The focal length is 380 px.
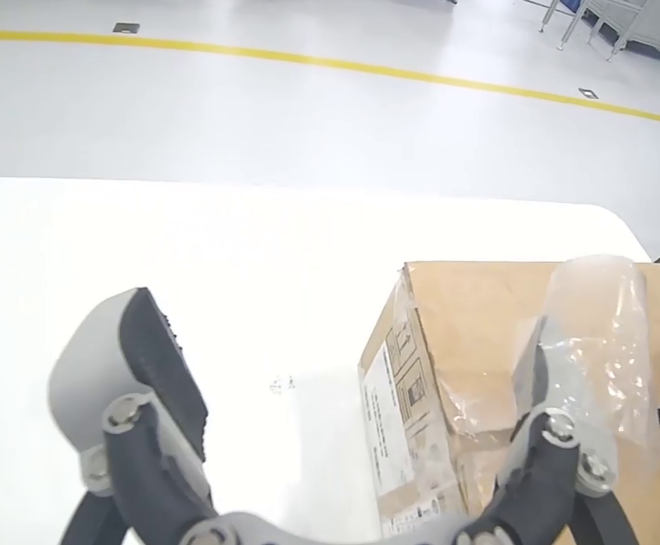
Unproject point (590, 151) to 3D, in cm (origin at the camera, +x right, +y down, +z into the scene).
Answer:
(151.3, -71.1, 209.2)

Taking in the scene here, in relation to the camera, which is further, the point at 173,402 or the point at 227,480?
the point at 227,480

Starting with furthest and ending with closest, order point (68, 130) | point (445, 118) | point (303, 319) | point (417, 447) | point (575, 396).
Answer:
point (445, 118)
point (68, 130)
point (303, 319)
point (417, 447)
point (575, 396)

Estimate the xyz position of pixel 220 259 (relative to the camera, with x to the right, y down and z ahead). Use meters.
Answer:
(-0.125, -0.014, 0.435)

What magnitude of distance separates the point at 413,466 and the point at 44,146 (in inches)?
67.06

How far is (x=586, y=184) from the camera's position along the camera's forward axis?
1.87 metres

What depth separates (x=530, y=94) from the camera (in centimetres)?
240.8

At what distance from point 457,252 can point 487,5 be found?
396.2 cm

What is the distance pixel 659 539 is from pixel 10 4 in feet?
10.12

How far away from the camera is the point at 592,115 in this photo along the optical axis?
2388 millimetres

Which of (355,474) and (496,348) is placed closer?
(496,348)

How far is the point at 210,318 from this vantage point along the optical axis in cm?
38.8

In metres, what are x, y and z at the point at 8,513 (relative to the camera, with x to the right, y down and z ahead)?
(-0.244, 0.180, 0.261)

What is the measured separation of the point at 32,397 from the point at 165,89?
1771 mm

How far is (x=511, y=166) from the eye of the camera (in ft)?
6.07

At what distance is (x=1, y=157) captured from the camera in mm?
1326

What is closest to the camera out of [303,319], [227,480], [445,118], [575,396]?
[575,396]

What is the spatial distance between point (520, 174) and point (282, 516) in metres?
1.95

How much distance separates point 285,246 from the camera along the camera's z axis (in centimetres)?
46.2

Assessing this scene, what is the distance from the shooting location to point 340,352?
38.7 cm

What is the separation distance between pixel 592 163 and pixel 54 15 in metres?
3.02

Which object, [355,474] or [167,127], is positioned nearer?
[355,474]

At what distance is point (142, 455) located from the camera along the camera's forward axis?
0.07 meters
